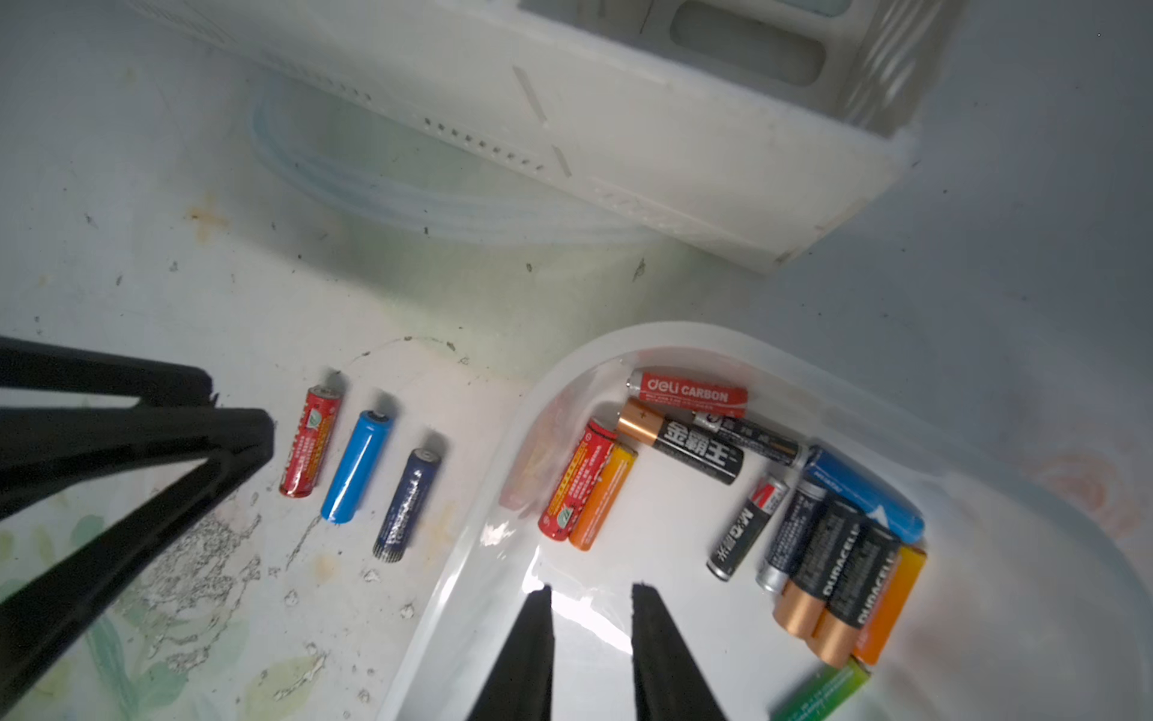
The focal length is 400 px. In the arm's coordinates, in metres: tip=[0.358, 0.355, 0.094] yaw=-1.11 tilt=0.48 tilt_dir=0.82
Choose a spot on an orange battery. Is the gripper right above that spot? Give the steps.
Orange battery: at (610, 482)
Going straight down, the gripper lands at: (611, 505)
Offset right in the image ≈ 0.000 m
Offset up in the image ≈ 0.008 m
Image right, in the arm's axes = (cos(yaw), sin(yaw)) = (cos(-1.11), sin(-1.11)) = (0.445, -0.896)
Image up, in the arm's axes = (-sin(yaw), cos(yaw)) = (0.896, 0.445)
Move = offset right × image right + offset up × image up = 0.000 × (0.445, -0.896) + 0.008 × (0.896, 0.445) = (0.007, 0.004) m
New position = tip + move = (0.358, 0.355) + (0.007, 0.004) = (0.365, 0.359) m
Distance to move = √(0.007² + 0.004²) = 0.008 m
Lined up (within 0.02 m)? 0.008 < 0.02, so yes
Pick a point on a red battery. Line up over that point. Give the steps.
Red battery: at (322, 404)
Going straight down, the gripper lands at: (611, 505)
Offset right in the image ≈ -0.134 m
Offset up in the image ≈ 0.034 m
Image right, in the arm's axes = (cos(yaw), sin(yaw)) = (cos(-1.11), sin(-1.11)) = (0.445, -0.896)
Image up, in the arm's axes = (-sin(yaw), cos(yaw)) = (0.896, 0.445)
Move = offset right × image right + offset up × image up = -0.134 × (0.445, -0.896) + 0.034 × (0.896, 0.445) = (-0.029, 0.135) m
New position = tip + move = (0.358, 0.355) + (-0.029, 0.135) = (0.329, 0.490) m
Distance to move = √((-0.029)² + 0.135²) = 0.138 m
Lined up before moving (within 0.02 m)? 0.138 ≥ 0.02, so no
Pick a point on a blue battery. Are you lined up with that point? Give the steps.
Blue battery: at (370, 434)
Going straight down, the gripper lands at: (611, 505)
Offset right in the image ≈ -0.107 m
Offset up in the image ≈ 0.022 m
Image right, in the arm's axes = (cos(yaw), sin(yaw)) = (cos(-1.11), sin(-1.11)) = (0.445, -0.896)
Image up, in the arm's axes = (-sin(yaw), cos(yaw)) = (0.896, 0.445)
Move = offset right × image right + offset up × image up = -0.107 × (0.445, -0.896) + 0.022 × (0.896, 0.445) = (-0.028, 0.106) m
New position = tip + move = (0.358, 0.355) + (-0.028, 0.106) = (0.330, 0.461) m
Distance to move = √((-0.028)² + 0.106²) = 0.110 m
Lined up (within 0.02 m)? 0.110 ≥ 0.02, so no
